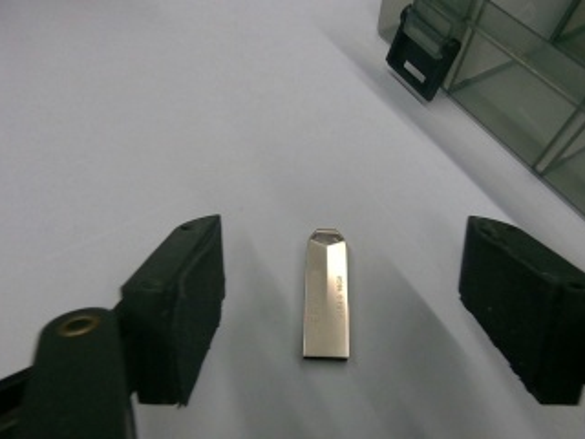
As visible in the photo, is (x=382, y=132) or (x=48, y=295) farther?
(x=382, y=132)

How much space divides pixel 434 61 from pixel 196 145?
9.2cm

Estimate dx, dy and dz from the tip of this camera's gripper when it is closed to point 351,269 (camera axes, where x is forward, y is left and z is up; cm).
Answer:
(0.9, -0.4, -0.9)

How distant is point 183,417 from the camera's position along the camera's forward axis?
100 mm

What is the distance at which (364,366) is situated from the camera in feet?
0.35

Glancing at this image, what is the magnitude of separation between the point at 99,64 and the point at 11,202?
0.231 feet

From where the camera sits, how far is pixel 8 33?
18.2 centimetres

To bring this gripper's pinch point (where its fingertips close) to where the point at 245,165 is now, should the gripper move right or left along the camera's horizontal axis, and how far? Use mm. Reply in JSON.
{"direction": "left", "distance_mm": 30}

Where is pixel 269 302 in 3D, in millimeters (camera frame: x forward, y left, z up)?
(115, 6, -24)

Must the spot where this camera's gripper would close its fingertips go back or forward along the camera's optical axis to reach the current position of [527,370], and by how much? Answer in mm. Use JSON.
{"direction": "back", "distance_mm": 42}

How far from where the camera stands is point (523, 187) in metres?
0.14

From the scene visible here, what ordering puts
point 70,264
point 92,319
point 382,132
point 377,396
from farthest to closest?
point 382,132 > point 70,264 > point 377,396 > point 92,319

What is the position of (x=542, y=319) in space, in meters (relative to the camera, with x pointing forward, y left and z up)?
(0.066, -0.043, -0.017)

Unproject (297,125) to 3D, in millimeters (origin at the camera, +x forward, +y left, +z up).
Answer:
(152, -2, 36)

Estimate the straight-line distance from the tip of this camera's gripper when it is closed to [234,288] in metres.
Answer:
0.03

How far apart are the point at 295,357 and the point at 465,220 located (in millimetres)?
71

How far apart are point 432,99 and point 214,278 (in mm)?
120

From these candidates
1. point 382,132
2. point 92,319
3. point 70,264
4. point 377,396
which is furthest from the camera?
point 382,132

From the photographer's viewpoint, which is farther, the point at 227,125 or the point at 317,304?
the point at 227,125

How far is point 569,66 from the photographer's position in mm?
108

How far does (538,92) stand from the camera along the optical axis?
0.12 metres

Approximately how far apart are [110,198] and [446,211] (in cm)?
11.3

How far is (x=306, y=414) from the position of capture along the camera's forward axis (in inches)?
3.94

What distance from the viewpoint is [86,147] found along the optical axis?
0.481 ft

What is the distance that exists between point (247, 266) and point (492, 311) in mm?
69

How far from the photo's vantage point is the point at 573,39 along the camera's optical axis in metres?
0.17

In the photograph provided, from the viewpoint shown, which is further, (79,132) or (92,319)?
(79,132)
